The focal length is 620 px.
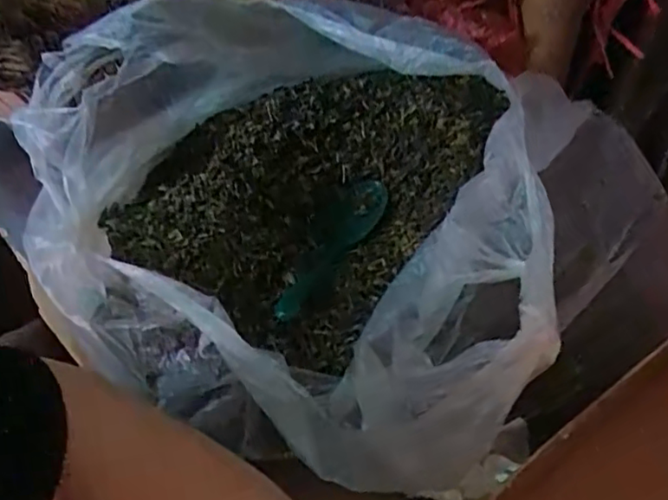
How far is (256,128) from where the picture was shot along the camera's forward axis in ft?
1.481

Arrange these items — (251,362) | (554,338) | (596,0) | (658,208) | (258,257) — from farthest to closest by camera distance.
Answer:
(596,0) → (658,208) → (258,257) → (251,362) → (554,338)

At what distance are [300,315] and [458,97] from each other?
0.679 ft

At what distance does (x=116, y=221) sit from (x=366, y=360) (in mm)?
214

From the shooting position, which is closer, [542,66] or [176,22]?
[176,22]

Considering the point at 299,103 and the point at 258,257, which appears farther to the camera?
the point at 299,103

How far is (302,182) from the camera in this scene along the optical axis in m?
0.449

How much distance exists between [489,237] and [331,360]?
0.370 feet

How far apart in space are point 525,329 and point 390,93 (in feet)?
0.913

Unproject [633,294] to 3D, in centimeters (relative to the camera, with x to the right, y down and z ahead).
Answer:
(19.0, 2.8, 39.4)

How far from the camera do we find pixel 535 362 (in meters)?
0.239

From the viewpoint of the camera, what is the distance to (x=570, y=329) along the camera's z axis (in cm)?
37.2

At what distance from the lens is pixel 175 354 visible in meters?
0.364

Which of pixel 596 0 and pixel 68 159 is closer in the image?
pixel 68 159

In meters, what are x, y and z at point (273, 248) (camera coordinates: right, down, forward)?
(-0.039, -0.001, 0.393)

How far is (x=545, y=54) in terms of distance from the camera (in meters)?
0.675

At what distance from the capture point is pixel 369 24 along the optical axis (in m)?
0.441

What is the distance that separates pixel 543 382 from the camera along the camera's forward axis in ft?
1.219

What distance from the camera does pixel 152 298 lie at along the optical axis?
0.376m

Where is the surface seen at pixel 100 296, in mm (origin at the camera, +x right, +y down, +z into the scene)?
(-141, 28, 372)

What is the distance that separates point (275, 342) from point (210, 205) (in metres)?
0.102

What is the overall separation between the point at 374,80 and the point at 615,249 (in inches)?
8.32

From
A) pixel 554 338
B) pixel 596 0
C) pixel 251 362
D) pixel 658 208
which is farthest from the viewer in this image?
pixel 596 0
